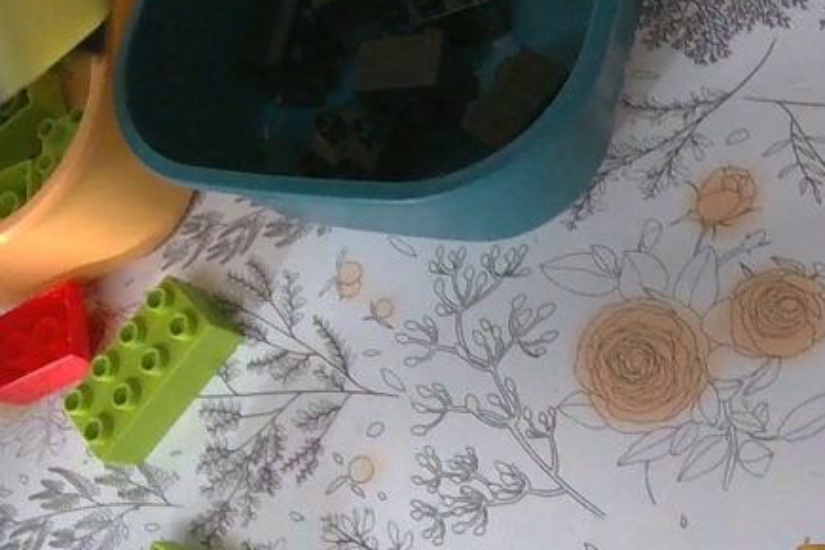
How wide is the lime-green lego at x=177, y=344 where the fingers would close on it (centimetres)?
About 3.5 centimetres

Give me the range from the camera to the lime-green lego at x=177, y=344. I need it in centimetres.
About 26.0 centimetres

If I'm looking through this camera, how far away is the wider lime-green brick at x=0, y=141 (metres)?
About 0.319 metres

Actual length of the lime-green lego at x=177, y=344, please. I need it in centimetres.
About 6.6 centimetres

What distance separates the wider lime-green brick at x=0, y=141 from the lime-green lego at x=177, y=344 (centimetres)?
About 14.6 centimetres

